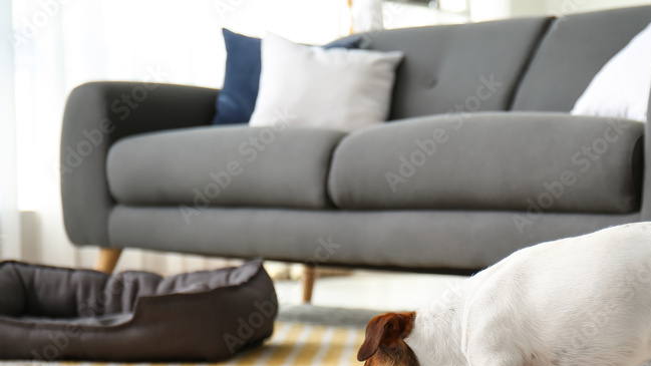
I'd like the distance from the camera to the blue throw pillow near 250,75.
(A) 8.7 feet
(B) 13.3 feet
B
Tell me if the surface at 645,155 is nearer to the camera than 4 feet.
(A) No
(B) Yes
A
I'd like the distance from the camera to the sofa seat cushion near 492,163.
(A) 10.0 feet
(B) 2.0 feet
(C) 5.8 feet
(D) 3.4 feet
A
